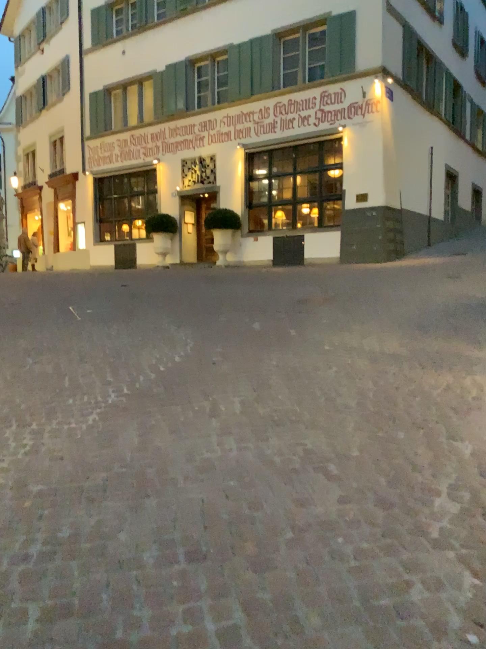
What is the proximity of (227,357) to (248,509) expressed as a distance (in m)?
2.53

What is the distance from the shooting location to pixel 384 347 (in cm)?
494

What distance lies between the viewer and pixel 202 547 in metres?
2.11

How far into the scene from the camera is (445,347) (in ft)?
16.0

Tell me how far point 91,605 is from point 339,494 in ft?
3.91

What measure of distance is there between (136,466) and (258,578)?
109cm

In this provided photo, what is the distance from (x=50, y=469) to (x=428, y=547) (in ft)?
6.12

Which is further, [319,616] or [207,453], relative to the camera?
[207,453]

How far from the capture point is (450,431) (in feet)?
10.3

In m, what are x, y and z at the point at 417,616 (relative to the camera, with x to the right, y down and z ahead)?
(0.57, 0.97, 1.74)

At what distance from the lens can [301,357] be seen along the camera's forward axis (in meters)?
4.77

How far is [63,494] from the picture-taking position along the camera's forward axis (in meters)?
2.53

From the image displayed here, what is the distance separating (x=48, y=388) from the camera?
4.09m

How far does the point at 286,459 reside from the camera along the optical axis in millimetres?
2863

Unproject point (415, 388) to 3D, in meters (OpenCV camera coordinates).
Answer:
(1.26, 0.51, 3.89)

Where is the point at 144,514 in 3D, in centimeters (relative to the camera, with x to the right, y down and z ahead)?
(-43, 86, 235)

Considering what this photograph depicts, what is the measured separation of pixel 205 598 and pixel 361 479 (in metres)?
1.08

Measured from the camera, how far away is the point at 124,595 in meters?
1.84

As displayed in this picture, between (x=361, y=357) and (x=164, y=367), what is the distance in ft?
5.63
